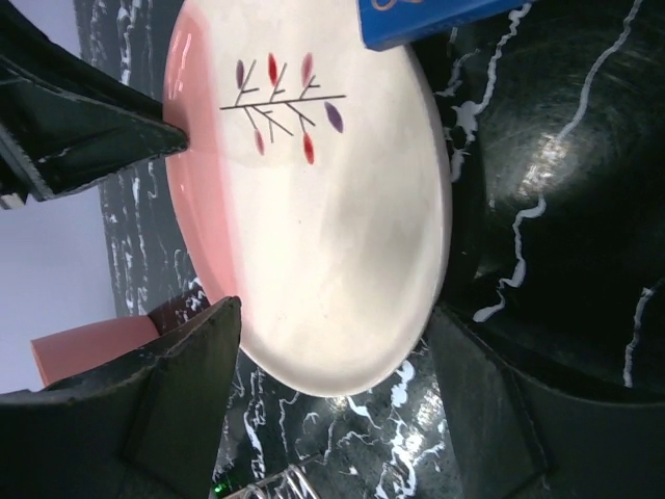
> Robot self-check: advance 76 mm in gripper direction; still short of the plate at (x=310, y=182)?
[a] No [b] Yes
[a] No
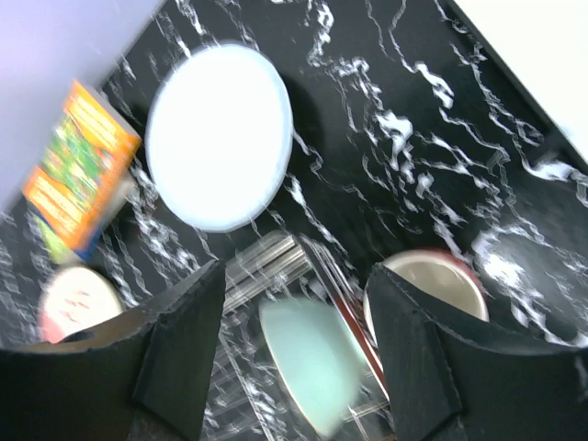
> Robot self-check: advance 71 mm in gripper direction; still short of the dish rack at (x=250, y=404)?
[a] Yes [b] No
[b] No
